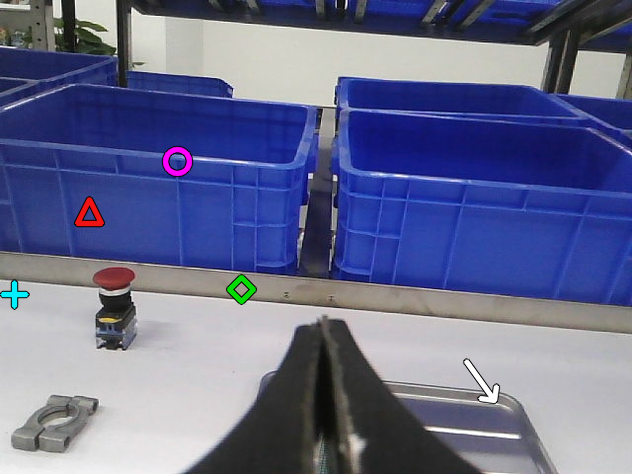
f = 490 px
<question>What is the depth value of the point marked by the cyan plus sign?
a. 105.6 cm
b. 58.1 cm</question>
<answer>b</answer>
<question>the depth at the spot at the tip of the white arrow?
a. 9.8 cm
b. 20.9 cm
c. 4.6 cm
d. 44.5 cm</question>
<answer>d</answer>
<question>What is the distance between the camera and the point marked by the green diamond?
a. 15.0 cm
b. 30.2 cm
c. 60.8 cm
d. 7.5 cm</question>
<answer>c</answer>
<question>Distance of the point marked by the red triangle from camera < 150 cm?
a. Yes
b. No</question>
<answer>a</answer>
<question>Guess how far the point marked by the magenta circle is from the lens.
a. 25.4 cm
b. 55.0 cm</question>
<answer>b</answer>
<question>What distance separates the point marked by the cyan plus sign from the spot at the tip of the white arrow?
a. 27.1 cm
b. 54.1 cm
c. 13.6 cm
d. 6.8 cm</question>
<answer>b</answer>
